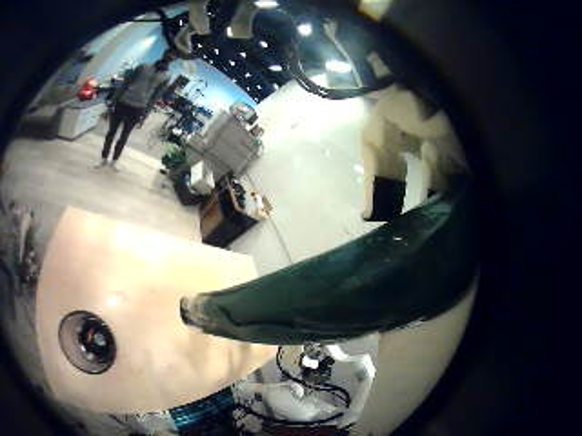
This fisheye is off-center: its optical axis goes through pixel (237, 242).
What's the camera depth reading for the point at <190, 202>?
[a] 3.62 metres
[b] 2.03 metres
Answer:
b
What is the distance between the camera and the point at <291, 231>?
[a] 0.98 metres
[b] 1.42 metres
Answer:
b
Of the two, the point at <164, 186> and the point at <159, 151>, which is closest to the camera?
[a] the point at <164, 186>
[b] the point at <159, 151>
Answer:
a
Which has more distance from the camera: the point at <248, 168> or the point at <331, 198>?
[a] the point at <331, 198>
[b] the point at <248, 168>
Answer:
b
